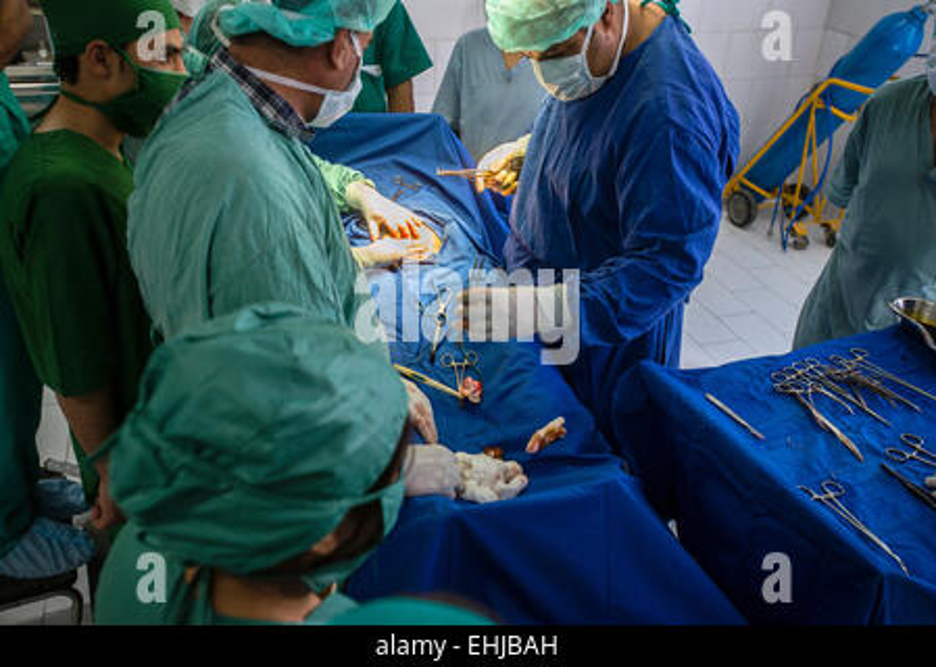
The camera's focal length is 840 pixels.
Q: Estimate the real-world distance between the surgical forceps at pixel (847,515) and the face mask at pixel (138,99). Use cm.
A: Around 121.5 cm.
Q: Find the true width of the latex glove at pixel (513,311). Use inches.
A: Around 3.6 in.
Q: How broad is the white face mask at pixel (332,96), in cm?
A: Around 16.4 cm.
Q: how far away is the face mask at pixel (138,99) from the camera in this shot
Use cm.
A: Around 130.6 cm.
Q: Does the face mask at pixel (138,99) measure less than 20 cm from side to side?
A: Yes.
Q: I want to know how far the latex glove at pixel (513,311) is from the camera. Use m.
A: Around 1.462 m.
